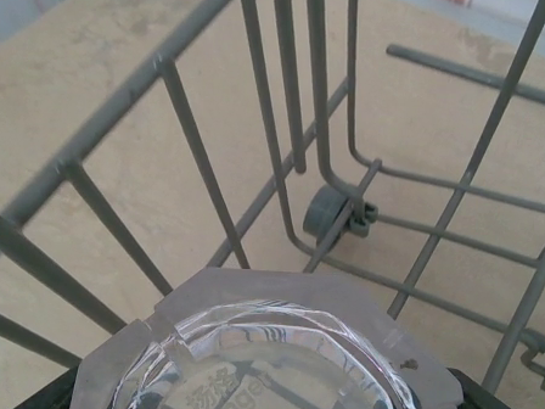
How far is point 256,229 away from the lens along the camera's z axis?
0.267 meters

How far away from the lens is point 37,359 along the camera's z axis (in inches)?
9.41

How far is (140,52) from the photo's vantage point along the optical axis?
1.196ft

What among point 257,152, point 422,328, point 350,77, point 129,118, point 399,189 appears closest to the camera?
point 350,77

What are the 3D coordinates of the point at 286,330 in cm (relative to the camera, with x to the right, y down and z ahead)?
(0.2, 2.3, 8.5)

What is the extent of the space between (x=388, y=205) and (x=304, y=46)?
14.4cm

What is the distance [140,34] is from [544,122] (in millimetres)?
289

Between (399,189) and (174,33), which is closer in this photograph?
(174,33)

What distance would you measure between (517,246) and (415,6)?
0.200m

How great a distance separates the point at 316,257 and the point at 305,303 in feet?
0.408

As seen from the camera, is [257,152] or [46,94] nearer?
[257,152]

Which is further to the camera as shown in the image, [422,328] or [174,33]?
[422,328]

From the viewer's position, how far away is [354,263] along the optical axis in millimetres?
248

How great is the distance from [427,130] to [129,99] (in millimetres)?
232

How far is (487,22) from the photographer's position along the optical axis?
35.2cm

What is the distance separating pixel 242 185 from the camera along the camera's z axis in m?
0.285

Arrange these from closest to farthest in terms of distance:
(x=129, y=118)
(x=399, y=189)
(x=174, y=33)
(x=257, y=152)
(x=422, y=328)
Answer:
(x=174, y=33), (x=422, y=328), (x=399, y=189), (x=257, y=152), (x=129, y=118)

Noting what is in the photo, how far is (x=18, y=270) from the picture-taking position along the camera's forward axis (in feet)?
0.884

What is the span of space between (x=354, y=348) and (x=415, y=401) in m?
0.012

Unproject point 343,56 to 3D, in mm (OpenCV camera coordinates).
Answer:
(49, -101, 336)

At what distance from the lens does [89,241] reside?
10.84 inches

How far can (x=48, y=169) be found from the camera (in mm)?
86

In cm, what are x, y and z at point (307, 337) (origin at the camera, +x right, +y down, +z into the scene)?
(0.6, 2.4, 8.4)
